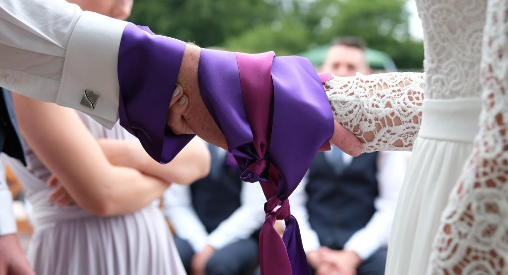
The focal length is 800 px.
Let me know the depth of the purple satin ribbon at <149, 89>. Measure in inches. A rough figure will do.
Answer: 31 inches
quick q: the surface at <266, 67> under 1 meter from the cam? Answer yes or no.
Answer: yes
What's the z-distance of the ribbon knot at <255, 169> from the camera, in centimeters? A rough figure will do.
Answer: 78 centimeters
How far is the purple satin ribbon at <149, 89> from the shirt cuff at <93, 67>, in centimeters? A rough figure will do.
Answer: 6 centimeters
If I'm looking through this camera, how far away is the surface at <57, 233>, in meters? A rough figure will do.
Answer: 1.05 meters
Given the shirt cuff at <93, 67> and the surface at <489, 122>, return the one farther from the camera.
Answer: the shirt cuff at <93, 67>
